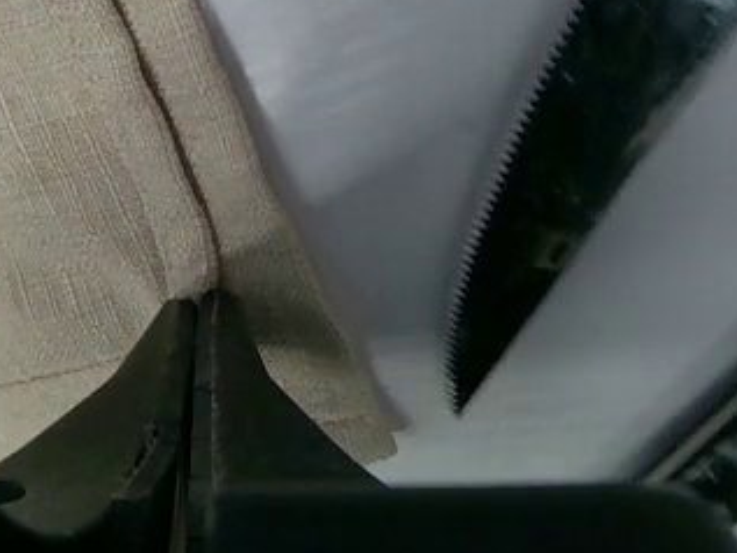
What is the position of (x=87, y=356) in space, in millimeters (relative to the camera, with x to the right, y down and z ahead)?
(-50, 14, 160)

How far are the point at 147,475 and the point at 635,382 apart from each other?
8.5cm

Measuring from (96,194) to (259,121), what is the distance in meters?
0.030

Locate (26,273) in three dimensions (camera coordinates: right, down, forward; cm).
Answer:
(-5.8, 0.0, 15.1)

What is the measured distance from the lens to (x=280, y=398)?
0.100 metres

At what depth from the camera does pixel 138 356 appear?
0.366 ft

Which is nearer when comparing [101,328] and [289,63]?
[289,63]

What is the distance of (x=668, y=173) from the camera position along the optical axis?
12.0 centimetres

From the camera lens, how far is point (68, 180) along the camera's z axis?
136mm

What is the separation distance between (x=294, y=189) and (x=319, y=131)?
0.011m

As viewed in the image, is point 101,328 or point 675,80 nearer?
point 675,80

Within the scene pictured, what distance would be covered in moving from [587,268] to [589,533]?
99mm

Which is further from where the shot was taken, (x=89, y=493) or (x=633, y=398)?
(x=633, y=398)

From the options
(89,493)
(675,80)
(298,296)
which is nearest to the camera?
(89,493)

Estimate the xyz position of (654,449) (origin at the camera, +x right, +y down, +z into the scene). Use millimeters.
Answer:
(42, 26, 148)

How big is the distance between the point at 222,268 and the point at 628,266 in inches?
2.29

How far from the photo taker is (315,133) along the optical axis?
12.7 centimetres

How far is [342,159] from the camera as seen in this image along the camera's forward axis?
0.422 ft

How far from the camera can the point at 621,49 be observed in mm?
111

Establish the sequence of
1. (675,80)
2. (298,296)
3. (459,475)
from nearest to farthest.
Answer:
(675,80)
(298,296)
(459,475)

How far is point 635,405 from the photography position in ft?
0.472

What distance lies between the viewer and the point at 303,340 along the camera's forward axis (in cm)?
14.7

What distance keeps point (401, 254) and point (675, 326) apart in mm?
38
